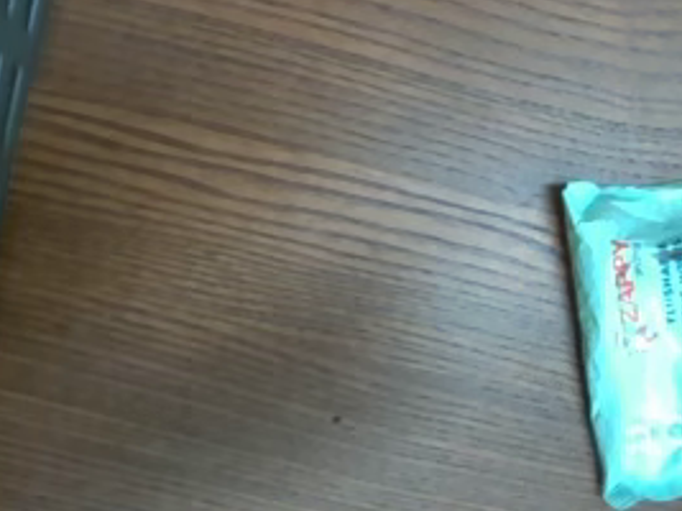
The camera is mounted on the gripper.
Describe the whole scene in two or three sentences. A brown wood-grain surface fills most of the view. A teal packet with red and dark lettering lies at the right edge, partly cut off by the frame. Part of a dark grey object shows in the top left corner.
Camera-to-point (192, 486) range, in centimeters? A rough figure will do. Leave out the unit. 33
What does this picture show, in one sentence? It shows a mostly bare wood-grain surface with a teal packet on the right and a bit of a dark object at the upper left.
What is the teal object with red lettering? It is a soft plastic packet that looks like a pack of wipes.
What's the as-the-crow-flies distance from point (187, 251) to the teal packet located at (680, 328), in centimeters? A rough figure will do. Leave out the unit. 19
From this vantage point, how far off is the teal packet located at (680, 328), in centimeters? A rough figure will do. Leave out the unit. 29
